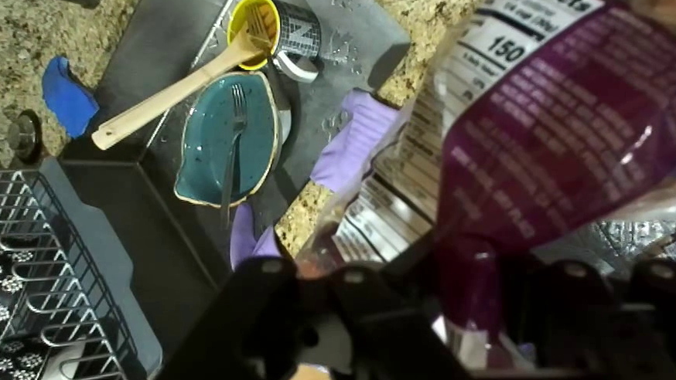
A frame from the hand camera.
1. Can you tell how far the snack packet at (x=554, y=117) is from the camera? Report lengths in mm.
139 mm
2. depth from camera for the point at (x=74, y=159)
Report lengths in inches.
35.7 in
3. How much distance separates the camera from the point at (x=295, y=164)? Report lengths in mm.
792 mm
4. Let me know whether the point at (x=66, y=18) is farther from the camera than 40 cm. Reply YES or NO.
YES
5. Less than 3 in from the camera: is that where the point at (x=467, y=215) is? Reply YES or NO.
NO
